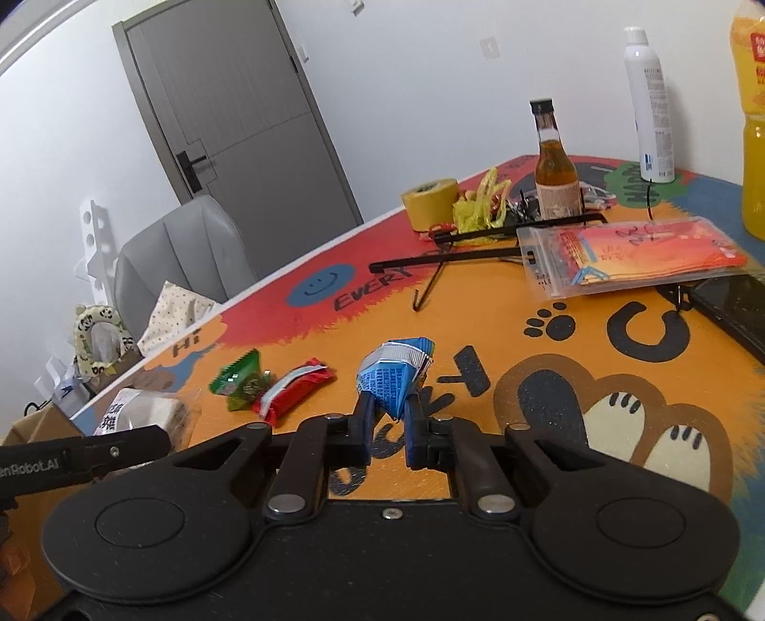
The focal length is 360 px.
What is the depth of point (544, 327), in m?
0.252
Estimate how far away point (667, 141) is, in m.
0.347
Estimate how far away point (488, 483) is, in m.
0.064
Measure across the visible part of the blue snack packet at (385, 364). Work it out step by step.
Real size: about 2.6 cm
Opposite edges: (367, 355), (419, 383)
Size in the image = sqrt((419 - 367)^2 + (383 - 355)^2) = 59 px
